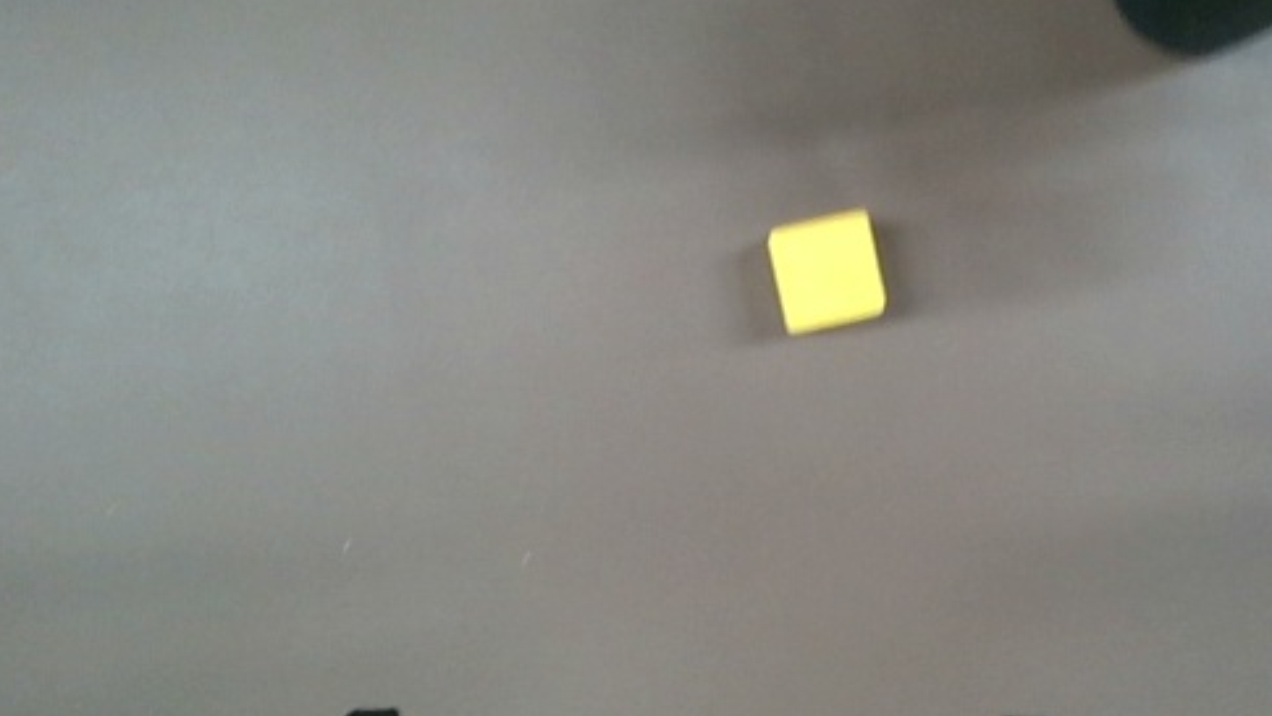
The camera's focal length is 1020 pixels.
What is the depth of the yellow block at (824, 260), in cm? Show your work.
Physical span ≈ 5.3 cm
Endpoints: (816, 220), (838, 325)
Apparent span = sqrt((838 - 816)^2 + (325 - 220)^2) = 107 px
Distance = focal length * physical span / apparent span = 1020 * 5.3 / 107 = 50.5 cm
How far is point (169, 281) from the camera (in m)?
0.545
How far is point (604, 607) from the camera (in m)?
0.565
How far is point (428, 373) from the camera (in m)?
0.551
